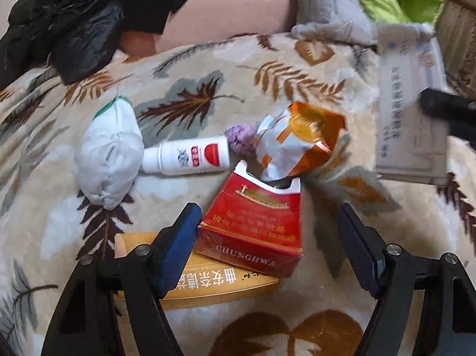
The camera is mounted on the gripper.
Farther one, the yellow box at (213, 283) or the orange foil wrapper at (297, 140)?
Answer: orange foil wrapper
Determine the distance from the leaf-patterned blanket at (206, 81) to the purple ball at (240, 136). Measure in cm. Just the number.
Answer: 14.9
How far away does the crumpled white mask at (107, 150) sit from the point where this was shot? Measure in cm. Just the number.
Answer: 11.4
